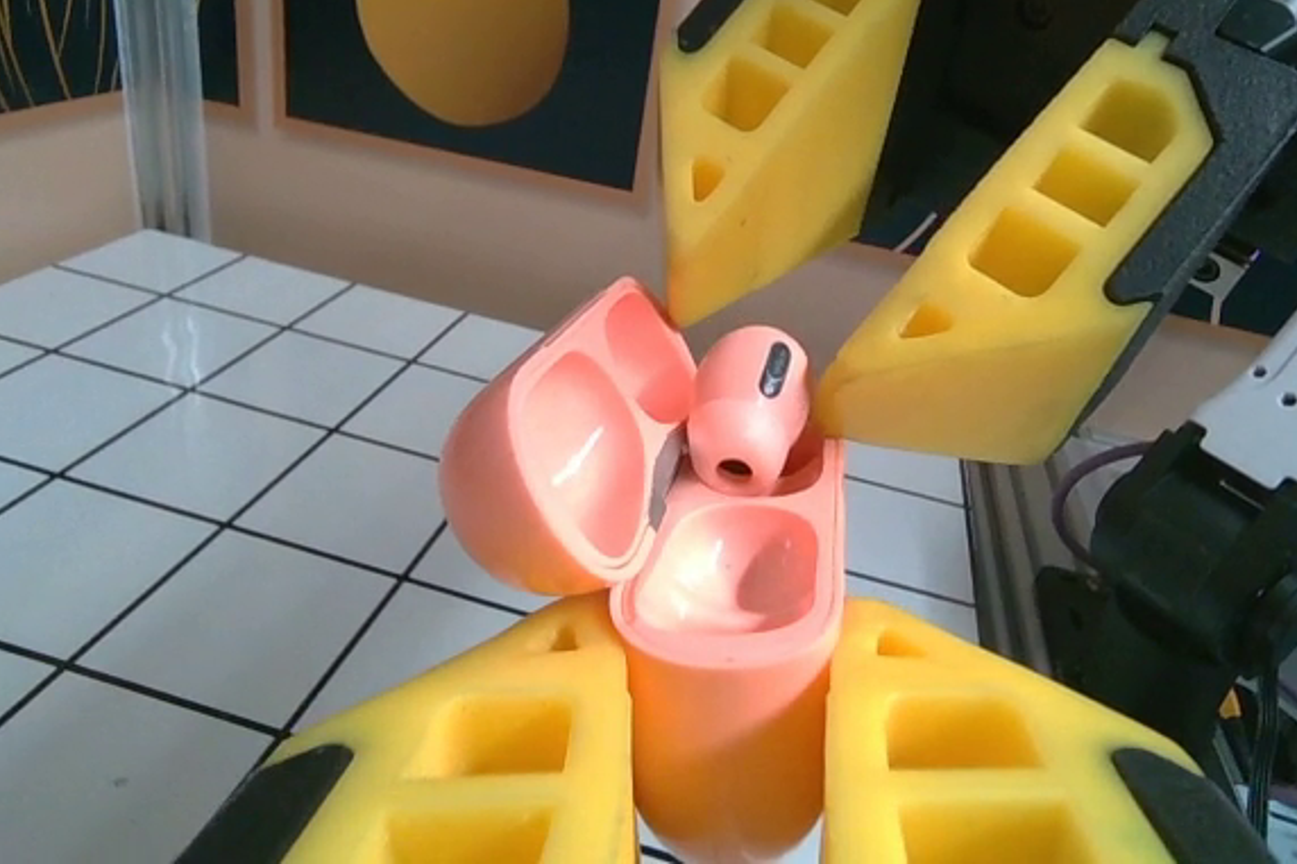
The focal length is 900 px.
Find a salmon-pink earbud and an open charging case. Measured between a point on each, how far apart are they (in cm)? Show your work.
Salmon-pink earbud: at (747, 413), depth ~ 10.5 cm
Open charging case: at (713, 599), depth ~ 8.9 cm
Offset across the image ~ 1.7 cm
Depth offset = 10.5 - 8.9 = 1.6 cm
Total distance = sqrt(offset across the image**2 + depth offset**2) = sqrt(1.7**2 + 1.6**2) = 2.3 cm
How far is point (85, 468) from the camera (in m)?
0.482
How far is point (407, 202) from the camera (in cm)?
77.0
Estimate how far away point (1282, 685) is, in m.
0.474
